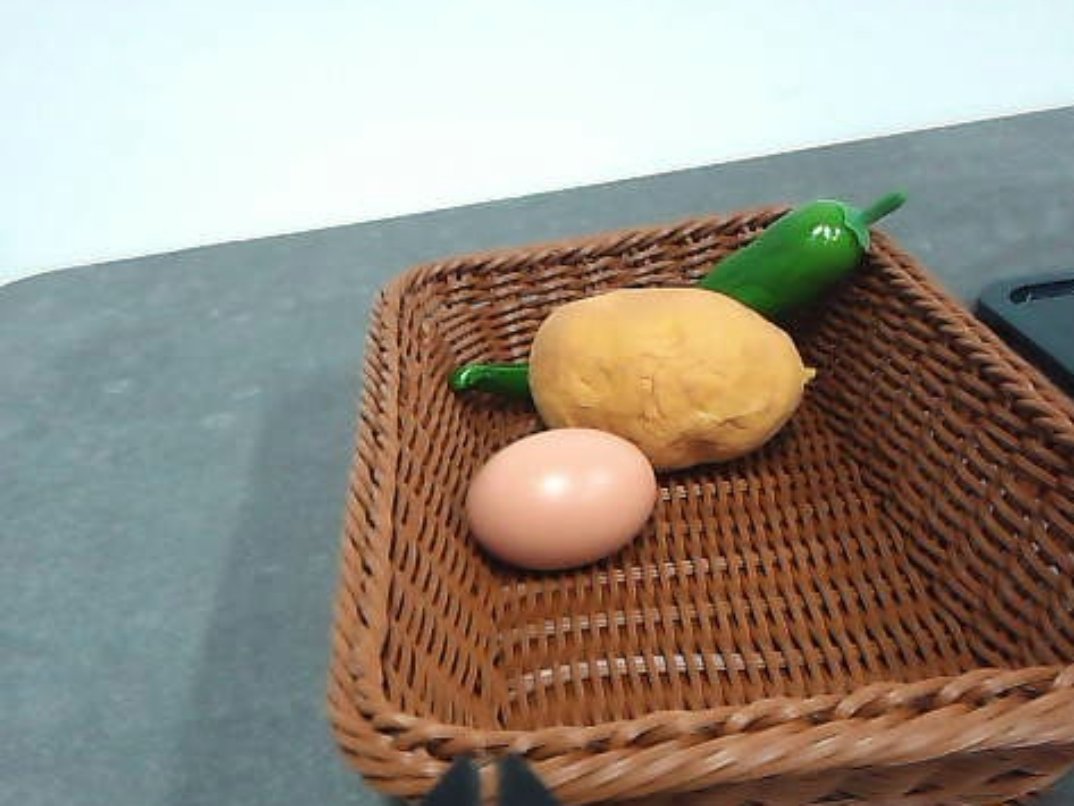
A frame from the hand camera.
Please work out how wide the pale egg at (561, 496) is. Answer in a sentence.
A grasp on the pale egg at (561, 496) requires a jaw opening of about 59mm.
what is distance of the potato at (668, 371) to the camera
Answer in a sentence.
From the viewpoint of this photo, the potato at (668, 371) is 333mm away.
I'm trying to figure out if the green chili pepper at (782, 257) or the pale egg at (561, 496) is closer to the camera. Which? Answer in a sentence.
From the camera's viewpoint, the closer of the green chili pepper at (782, 257) and the pale egg at (561, 496) is the pale egg.
